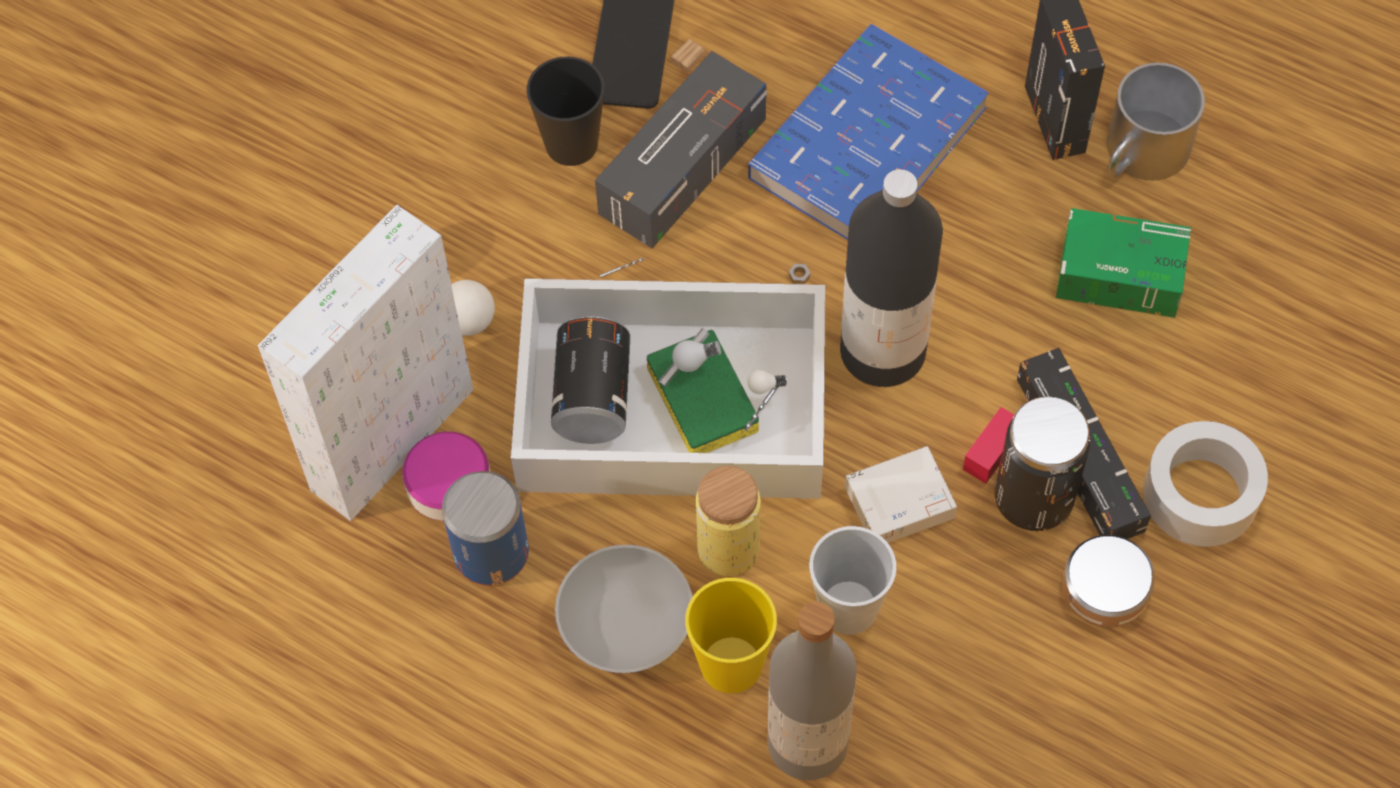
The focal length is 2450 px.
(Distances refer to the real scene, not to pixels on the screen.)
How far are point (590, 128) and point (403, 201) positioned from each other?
216 millimetres

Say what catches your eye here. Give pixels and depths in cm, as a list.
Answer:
- bulb (765, 381): 241.4 cm
- cup (731, 632): 233.7 cm

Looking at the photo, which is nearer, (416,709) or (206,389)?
(416,709)

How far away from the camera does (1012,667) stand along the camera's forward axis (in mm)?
2331

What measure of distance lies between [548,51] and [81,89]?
0.51m

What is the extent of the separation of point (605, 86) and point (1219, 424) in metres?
0.75

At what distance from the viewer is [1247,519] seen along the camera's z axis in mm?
2359

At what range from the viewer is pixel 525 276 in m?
2.54

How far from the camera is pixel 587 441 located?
243.7 centimetres

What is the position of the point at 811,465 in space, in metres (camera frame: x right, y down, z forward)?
(0.107, 0.069, 2.352)

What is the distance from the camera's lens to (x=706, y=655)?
2.22 meters

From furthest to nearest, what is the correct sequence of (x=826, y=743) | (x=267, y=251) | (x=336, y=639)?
(x=267, y=251)
(x=336, y=639)
(x=826, y=743)

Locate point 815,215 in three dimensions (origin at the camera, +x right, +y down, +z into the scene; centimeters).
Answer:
(12.1, -18.7, 256.3)

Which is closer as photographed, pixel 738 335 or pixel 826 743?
pixel 826 743

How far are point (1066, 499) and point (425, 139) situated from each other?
79.5cm

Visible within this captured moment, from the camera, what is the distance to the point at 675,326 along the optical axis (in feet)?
8.22

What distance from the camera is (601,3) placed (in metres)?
2.70

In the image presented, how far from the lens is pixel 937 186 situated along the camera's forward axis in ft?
8.48
